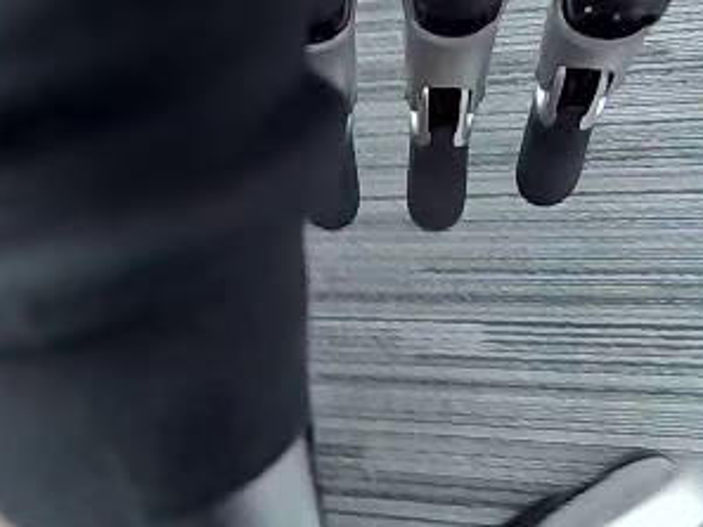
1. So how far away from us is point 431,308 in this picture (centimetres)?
65.5
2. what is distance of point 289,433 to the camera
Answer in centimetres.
6.4
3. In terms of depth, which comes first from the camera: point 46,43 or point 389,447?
point 46,43
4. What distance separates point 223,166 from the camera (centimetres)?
5.3
